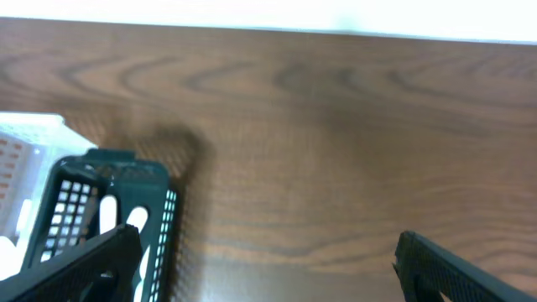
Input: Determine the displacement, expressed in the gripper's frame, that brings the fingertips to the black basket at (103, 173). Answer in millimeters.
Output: 198 mm left, 90 mm down, 213 mm forward.
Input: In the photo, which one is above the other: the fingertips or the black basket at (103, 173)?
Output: The black basket at (103, 173).
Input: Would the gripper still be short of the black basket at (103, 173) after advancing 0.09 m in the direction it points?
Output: Yep.
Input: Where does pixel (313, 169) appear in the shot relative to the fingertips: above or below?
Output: Above.
